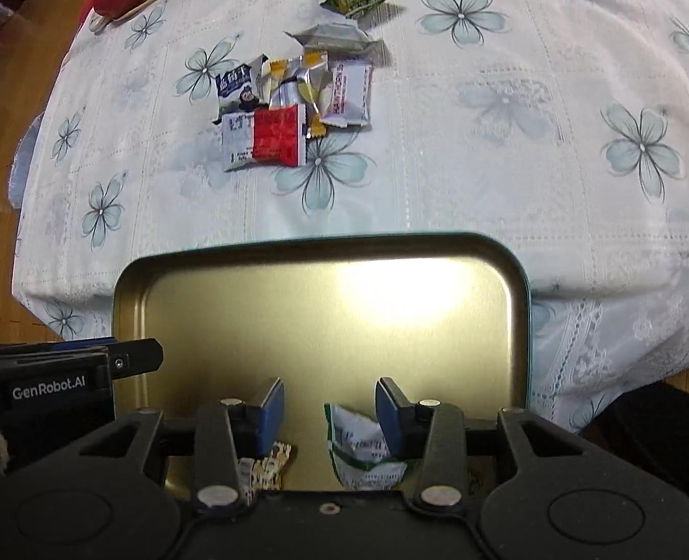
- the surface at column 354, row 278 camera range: 26cm.
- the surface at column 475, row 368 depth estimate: 23cm.
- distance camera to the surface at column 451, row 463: 7cm.
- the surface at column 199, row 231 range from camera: 31cm.
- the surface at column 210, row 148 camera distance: 32cm.
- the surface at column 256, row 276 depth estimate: 28cm.
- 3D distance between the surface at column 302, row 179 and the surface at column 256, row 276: 8cm.
